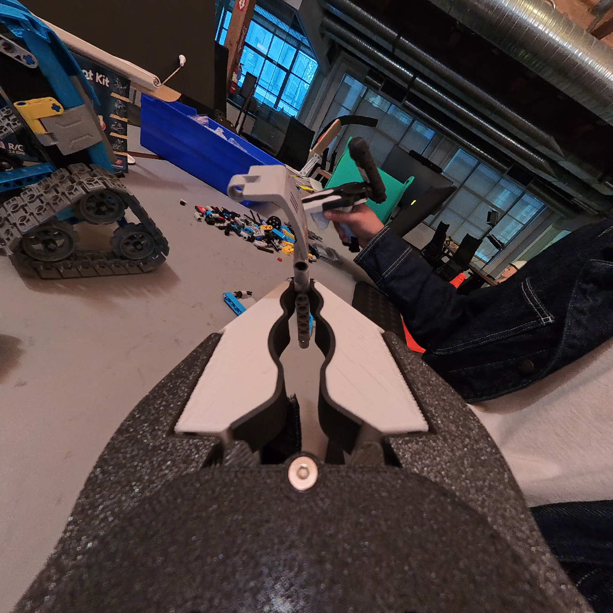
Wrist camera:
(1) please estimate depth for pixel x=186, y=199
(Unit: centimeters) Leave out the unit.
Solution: 46.2
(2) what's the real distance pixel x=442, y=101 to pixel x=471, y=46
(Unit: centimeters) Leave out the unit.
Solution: 98.8
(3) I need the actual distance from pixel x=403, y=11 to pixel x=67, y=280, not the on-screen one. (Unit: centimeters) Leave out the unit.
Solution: 577.0
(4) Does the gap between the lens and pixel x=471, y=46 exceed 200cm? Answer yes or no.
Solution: yes
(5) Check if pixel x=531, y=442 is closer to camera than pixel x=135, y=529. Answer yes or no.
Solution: no
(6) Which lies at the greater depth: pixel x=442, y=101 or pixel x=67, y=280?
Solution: pixel x=442, y=101
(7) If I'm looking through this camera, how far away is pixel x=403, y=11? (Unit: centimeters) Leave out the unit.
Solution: 373.9
